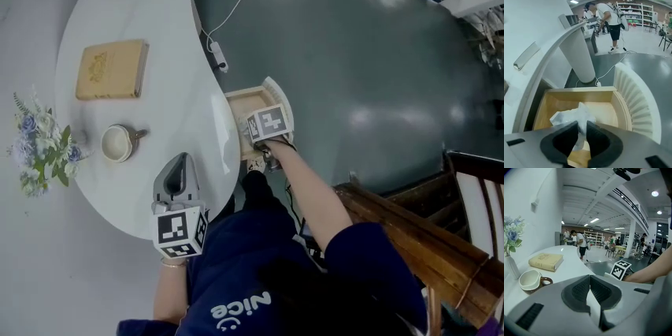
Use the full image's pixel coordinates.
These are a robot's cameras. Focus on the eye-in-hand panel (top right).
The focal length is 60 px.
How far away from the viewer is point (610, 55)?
4.251 ft

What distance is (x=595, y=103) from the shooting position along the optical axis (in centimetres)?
25.8

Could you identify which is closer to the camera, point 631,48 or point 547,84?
point 547,84

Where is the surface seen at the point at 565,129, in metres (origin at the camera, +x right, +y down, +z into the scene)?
(-0.028, 0.059, 0.064)

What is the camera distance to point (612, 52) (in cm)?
170.7

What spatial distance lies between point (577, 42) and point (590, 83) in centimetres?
66.4

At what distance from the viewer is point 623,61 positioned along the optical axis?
3.604 feet

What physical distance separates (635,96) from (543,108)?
12.31 inches

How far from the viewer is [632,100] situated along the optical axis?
106 millimetres

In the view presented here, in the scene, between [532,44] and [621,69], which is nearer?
[621,69]

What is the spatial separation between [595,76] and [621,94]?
0.94 meters

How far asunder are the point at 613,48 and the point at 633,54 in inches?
27.98

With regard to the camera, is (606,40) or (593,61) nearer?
(593,61)

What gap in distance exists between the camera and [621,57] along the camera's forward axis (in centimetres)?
117.2

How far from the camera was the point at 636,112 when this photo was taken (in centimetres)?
9.1

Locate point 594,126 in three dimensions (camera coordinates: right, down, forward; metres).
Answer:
(0.011, 0.061, 0.077)

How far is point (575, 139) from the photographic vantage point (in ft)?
0.26
